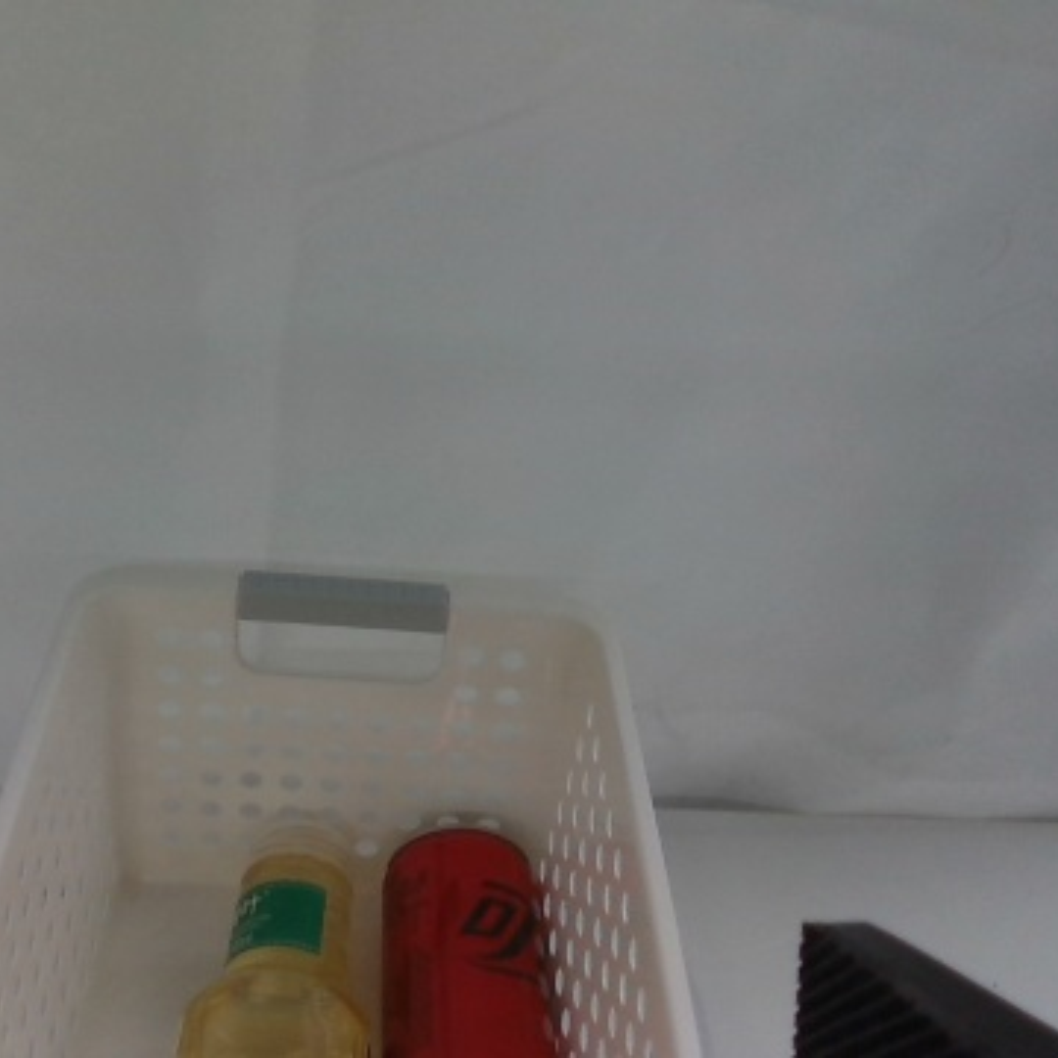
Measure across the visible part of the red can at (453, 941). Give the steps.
Actual size ≈ 5.4 cm
Edges: (383, 941), (542, 941)
Apparent size = 542 − 383 = 159 px
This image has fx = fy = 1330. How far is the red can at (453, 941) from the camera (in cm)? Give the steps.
Depth = focal length × actual size / apparent size = 1330 × 5.4 / 159 = 45.2 cm
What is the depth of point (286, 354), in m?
0.439
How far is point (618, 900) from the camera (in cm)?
37.9
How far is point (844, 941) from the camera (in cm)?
10.2
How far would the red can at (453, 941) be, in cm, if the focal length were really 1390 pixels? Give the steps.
Depth = focal length × actual size / apparent size = 1390 × 5.4 / 159 = 47.2 cm
